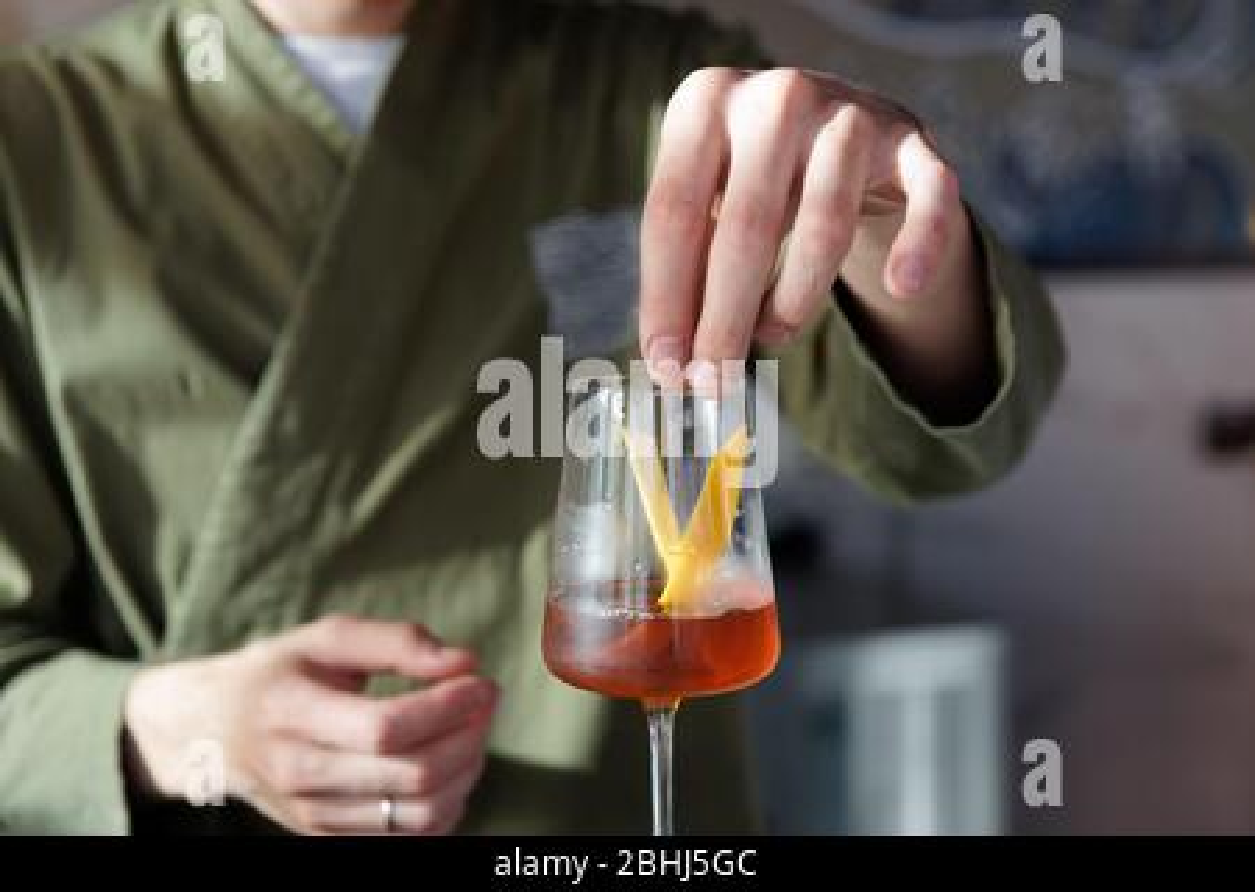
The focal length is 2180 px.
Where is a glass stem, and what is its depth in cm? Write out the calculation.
Pixel: (662, 765)
Edges: (659, 703), (662, 834)
Apparent size = sqrt((662 - 659)**2 + (834 - 703)**2) = 131 px
Physical size ~ 4.9 cm
Depth = focal length * physical size / apparent size = 2180 * 4.9 / 131 = 81.5 cm
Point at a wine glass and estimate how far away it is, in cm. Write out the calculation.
Pixel: (662, 553)
Edges: (656, 386), (667, 832)
Apparent size = sqrt((667 - 656)**2 + (832 - 386)**2) = 446 px
Physical size ~ 16.4 cm
Depth = focal length * physical size / apparent size = 2180 * 16.4 / 446 = 80.2 cm
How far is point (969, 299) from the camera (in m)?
0.909
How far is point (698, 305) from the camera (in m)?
0.789
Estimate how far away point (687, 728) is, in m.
1.106
